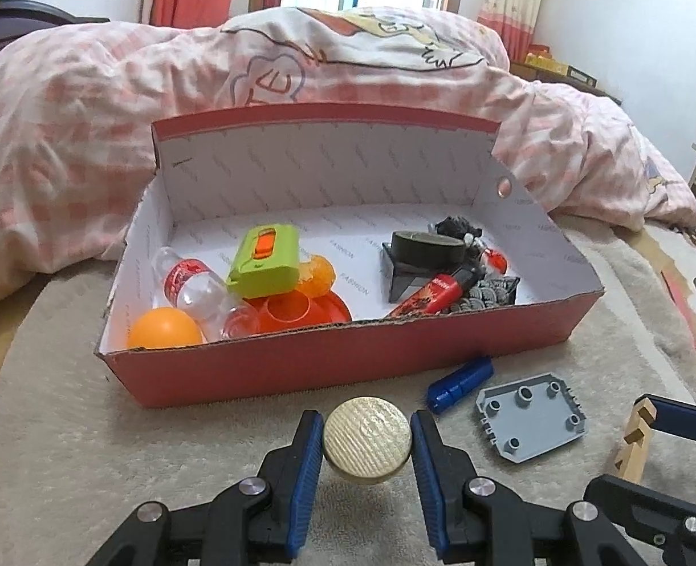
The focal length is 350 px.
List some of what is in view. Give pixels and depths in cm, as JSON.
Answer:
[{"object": "red cardboard box", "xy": [351, 358], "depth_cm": 15.6}, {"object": "dark tape roll", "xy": [426, 246], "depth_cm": 20.5}, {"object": "green case", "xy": [266, 261], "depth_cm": 18.2}, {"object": "small plastic bottle", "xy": [188, 283], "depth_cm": 17.3}, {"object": "pale stick", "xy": [633, 449], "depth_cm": 10.2}, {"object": "round gold disc", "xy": [366, 441], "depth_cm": 10.4}]

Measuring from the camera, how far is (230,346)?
0.438 ft

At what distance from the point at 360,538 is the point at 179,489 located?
8.3cm

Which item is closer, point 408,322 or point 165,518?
point 165,518

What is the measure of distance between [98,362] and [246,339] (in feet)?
0.401

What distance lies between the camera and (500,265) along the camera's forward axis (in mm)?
225

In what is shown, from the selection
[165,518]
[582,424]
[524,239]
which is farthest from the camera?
[524,239]

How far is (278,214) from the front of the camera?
27.8 centimetres

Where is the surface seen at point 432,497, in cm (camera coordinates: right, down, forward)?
(2.1, 5.2, 7.2)

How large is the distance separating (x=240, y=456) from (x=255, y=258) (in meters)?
0.103

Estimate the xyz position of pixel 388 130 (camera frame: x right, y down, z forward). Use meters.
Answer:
(0.030, -0.119, 0.253)

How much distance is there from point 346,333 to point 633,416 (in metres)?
0.160

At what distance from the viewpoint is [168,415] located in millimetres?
151

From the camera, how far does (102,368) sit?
168 millimetres

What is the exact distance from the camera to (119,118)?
21.2 centimetres

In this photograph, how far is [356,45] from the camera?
28.5 centimetres

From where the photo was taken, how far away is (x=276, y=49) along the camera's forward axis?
267 millimetres

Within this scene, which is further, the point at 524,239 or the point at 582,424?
the point at 524,239
